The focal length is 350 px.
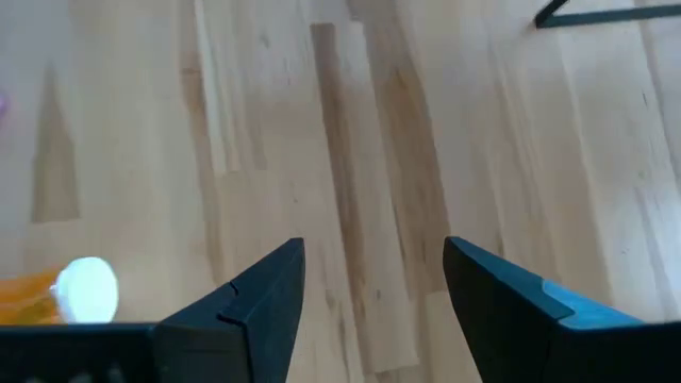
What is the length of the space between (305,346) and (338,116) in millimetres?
178

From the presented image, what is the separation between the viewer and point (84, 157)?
0.25m

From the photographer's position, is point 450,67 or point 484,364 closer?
point 484,364

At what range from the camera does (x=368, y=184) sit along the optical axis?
10.78 inches

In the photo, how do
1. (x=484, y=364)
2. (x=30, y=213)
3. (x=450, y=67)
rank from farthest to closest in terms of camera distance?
(x=450, y=67) → (x=30, y=213) → (x=484, y=364)

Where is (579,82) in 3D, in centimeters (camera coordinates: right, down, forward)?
(21.2, -9.9, 31.1)

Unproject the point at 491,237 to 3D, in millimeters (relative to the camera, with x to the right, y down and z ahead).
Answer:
(119, 38, 284)

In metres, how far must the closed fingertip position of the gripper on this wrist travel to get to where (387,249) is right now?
0.17

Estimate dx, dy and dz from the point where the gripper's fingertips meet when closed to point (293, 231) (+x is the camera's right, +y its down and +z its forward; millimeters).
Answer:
(-51, 12, 153)

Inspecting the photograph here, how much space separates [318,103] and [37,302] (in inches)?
8.95

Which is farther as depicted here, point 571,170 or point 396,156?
point 571,170

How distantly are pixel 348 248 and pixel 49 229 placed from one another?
21.2 cm

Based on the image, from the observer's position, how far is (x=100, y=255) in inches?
9.47

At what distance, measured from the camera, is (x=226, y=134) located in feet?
0.86

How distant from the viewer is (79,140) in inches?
9.71

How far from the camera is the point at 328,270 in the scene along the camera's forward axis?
0.26 m

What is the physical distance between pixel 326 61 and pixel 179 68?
0.373 feet

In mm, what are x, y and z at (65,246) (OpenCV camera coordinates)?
(-197, 38, 238)

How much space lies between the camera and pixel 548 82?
30.7 cm

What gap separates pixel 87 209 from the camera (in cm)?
24.3

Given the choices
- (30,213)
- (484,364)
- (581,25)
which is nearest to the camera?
(484,364)

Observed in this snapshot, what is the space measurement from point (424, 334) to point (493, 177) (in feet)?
0.46

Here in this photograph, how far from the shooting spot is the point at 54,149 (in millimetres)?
244

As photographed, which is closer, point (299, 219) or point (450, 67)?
point (299, 219)

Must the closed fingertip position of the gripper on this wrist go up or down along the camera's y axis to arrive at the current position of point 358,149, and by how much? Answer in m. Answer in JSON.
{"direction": "up", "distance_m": 0.052}

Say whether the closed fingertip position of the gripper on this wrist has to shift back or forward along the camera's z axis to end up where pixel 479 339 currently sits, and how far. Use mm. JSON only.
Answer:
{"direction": "back", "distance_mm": 25}

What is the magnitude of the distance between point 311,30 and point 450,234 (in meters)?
0.20
